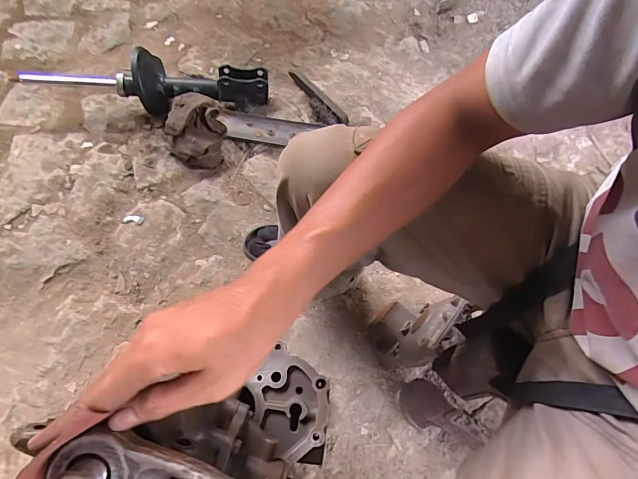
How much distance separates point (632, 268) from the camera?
0.284 metres

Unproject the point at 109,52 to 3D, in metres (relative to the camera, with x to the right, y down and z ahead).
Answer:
(-0.591, -0.528, 1.090)

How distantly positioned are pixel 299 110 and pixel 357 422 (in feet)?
2.541

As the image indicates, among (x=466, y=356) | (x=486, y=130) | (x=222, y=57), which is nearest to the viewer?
(x=486, y=130)

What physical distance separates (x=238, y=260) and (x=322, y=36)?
2.521 feet

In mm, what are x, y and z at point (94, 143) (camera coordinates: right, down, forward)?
(-564, -242, 969)

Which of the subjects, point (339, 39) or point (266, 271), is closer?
point (266, 271)

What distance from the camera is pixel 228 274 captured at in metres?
0.815

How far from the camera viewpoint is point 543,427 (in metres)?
0.364

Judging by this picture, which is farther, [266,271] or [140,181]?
[140,181]

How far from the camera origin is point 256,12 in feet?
3.974

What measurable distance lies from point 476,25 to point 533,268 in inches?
43.61

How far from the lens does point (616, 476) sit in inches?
11.68

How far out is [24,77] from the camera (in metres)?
0.896

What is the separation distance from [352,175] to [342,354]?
21.29 inches

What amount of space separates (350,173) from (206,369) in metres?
0.178

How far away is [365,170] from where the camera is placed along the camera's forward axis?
30.1cm

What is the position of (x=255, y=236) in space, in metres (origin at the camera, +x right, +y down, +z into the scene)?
(-0.136, -0.005, 0.824)

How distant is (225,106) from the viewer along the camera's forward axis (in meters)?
1.037

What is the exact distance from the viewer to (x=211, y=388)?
0.758 ft

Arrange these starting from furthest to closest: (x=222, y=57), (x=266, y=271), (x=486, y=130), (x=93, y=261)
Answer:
(x=222, y=57)
(x=93, y=261)
(x=486, y=130)
(x=266, y=271)

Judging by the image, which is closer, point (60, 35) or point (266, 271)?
point (266, 271)

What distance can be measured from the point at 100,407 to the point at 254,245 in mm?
591
